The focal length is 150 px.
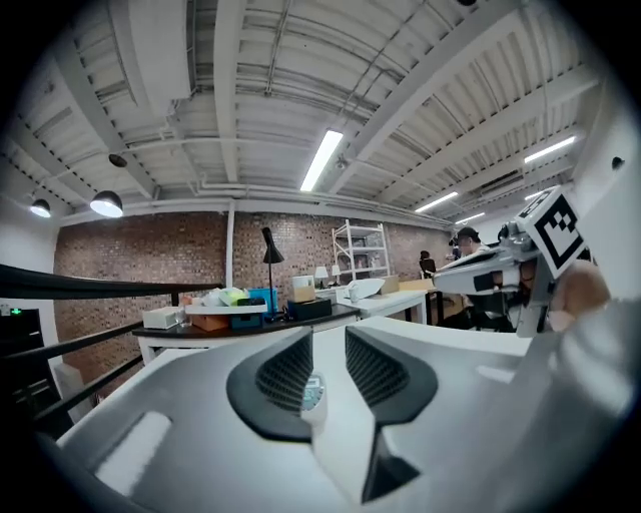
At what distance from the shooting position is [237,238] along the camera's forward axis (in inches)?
101.86

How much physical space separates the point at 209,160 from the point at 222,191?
0.581 meters

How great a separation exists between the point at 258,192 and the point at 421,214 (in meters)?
4.578

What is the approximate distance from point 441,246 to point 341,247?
4.682 metres

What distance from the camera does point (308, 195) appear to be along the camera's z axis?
2912mm

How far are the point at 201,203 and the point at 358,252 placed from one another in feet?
10.791

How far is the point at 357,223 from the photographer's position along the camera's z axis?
12.137 ft

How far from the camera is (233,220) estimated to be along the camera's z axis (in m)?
2.511

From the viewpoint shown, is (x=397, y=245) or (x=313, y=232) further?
(x=397, y=245)

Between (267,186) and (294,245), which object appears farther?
(294,245)

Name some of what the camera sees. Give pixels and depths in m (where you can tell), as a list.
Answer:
- ceiling strip light (324, 161): 1.763 m
- desk lamp (269, 254): 0.831 m
- brick wall (150, 266)

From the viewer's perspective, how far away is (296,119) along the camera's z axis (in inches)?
62.52

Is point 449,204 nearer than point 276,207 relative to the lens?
No

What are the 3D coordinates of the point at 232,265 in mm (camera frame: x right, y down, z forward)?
(-1625, 225, 2470)

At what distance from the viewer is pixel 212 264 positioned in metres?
2.329

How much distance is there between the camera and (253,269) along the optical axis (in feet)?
8.521

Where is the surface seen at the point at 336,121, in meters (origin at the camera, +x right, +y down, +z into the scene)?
(0.171, -1.785, 1.675)

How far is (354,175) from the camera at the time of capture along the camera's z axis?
2.866m
